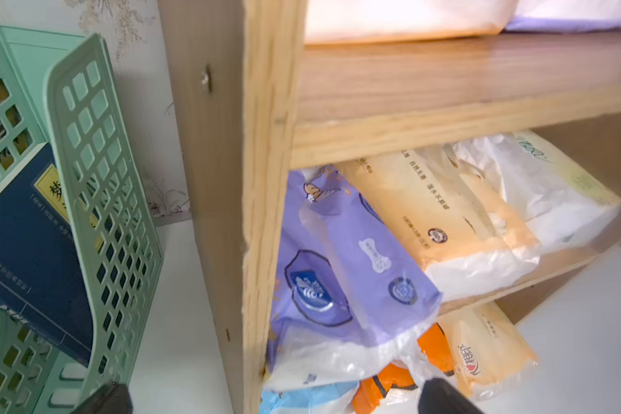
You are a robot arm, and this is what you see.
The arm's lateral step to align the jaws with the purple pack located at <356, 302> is 0.041 metres to the right.
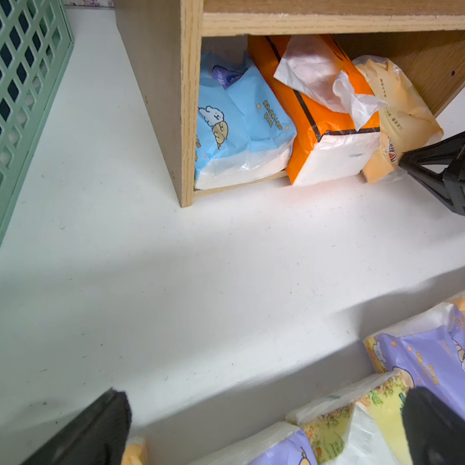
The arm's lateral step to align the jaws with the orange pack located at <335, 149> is 0.062 metres to the right.
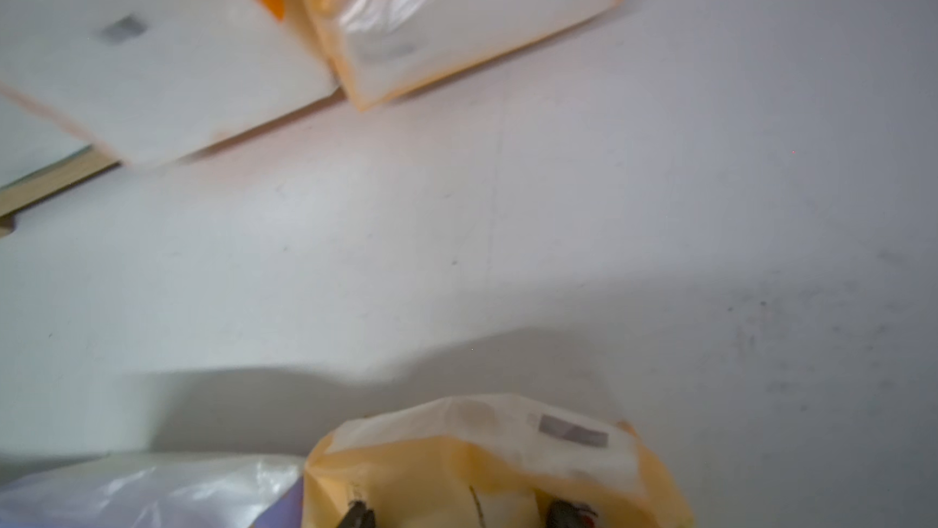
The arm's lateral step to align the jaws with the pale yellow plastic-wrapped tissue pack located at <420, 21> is 0.011 metres to the left.
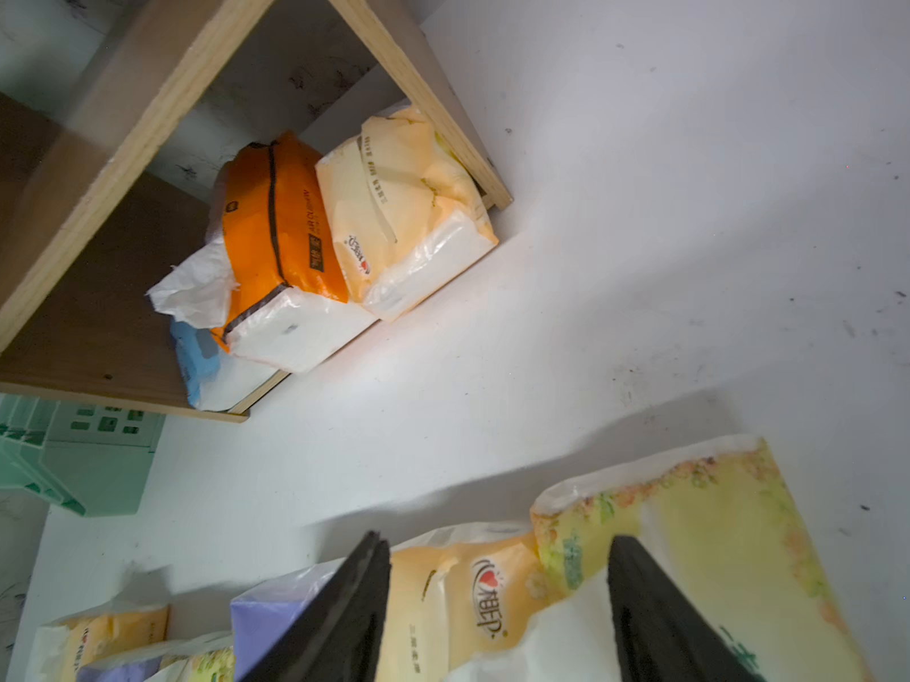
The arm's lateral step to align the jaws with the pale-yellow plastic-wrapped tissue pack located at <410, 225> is 0.048 metres to the left.
